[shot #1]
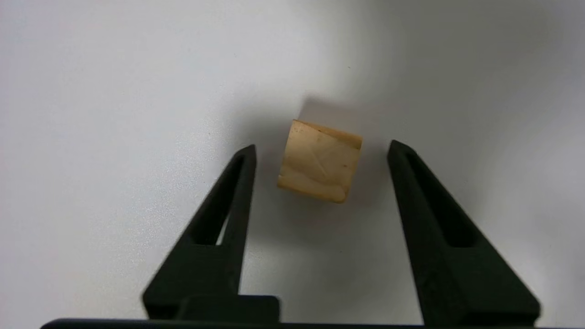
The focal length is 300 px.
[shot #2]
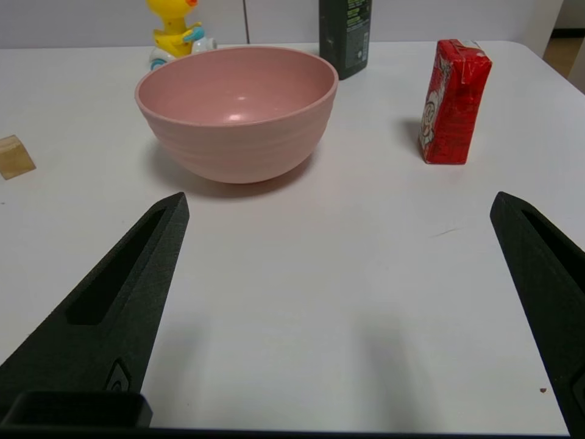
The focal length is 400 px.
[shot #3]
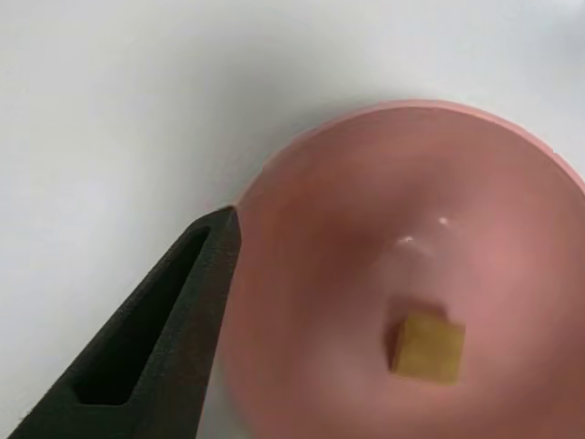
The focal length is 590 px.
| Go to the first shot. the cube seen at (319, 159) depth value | 10.4 cm |
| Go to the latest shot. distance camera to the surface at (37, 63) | 30.4 cm |
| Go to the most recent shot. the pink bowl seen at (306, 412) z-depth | 23.4 cm |
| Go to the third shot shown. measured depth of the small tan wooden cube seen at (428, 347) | 24.1 cm |
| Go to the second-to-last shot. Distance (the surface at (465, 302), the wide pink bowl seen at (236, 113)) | 25.5 cm |
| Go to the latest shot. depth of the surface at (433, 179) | 25.8 cm |
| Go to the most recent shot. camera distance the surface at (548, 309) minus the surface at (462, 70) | -7.2 cm |
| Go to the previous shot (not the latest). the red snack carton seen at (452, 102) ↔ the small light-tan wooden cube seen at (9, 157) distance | 36.6 cm |
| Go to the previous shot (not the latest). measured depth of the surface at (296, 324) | 22.3 cm |
